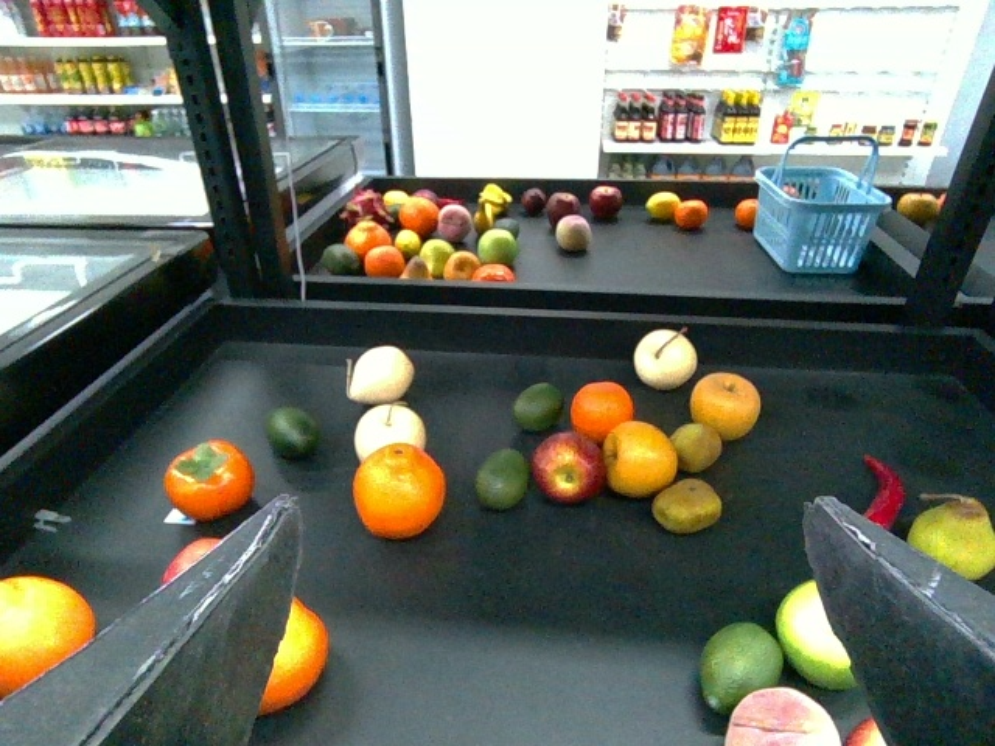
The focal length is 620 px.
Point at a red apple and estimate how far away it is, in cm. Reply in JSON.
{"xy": [568, 465], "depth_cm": 70.3}
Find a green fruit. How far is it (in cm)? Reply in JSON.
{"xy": [740, 656], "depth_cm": 50.0}
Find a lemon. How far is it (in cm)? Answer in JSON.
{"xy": [661, 205], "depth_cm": 182.2}
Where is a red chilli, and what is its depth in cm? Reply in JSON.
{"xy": [886, 505], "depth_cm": 68.5}
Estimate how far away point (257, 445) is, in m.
0.822
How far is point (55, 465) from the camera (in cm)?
71.1
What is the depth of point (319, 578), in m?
0.631
